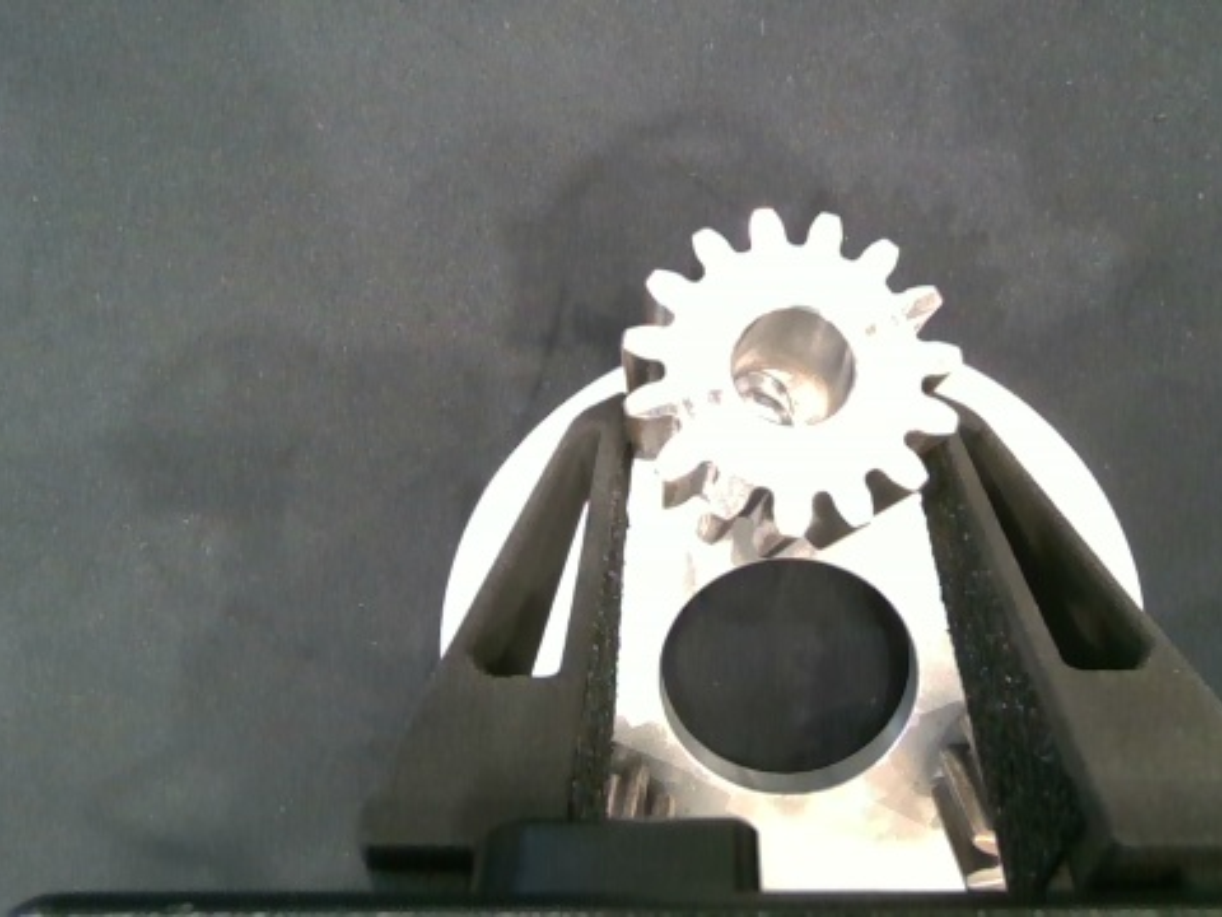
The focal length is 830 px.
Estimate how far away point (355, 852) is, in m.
0.18
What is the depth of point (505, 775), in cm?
6.9
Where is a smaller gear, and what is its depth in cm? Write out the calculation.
Pixel: (780, 365)
Opposite edges: (643, 457), (933, 291)
Span in the image = sqrt((933 - 643)^2 + (457 - 291)^2) = 334 px
True span ≈ 4.2 cm
Depth = focal length * true span / span in the image = 830 * 4.2 / 334 = 10.4 cm
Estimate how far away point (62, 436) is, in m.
0.17
